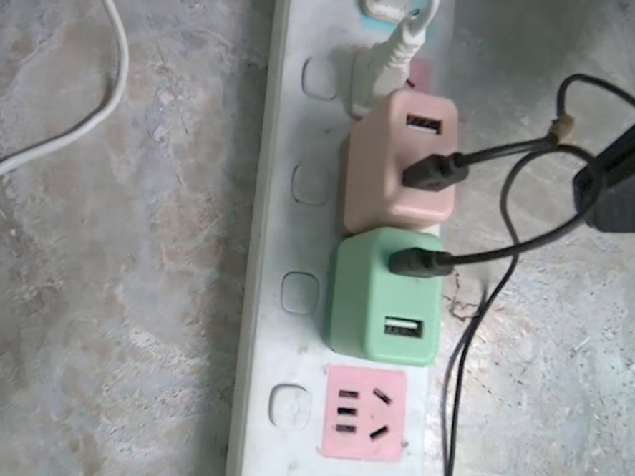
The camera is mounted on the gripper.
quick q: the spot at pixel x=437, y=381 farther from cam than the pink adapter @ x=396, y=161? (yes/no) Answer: yes
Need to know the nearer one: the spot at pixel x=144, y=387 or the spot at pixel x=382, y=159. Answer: The spot at pixel x=382, y=159, it seems.
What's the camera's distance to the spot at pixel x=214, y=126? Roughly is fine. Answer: Estimated at 214 millimetres.
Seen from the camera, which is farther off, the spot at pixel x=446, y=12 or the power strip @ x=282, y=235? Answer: The spot at pixel x=446, y=12 is the farther one.
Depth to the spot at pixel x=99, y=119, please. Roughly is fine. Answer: That's 195 millimetres.
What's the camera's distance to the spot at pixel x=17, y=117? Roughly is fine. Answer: It's about 189 millimetres away.
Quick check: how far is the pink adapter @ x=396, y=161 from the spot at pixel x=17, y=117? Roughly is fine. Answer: Approximately 156 millimetres.
